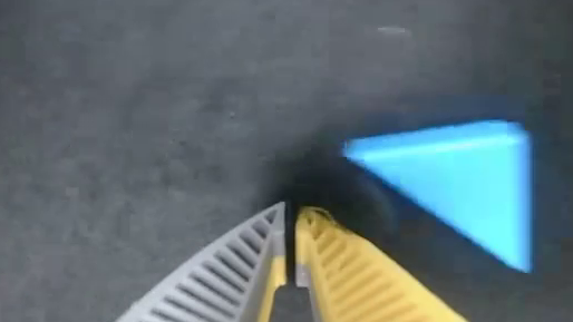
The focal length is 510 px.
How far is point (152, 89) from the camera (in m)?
0.12
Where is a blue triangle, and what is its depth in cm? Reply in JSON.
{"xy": [463, 179], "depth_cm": 12.3}
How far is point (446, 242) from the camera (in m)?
0.13
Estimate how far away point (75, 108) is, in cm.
11.9
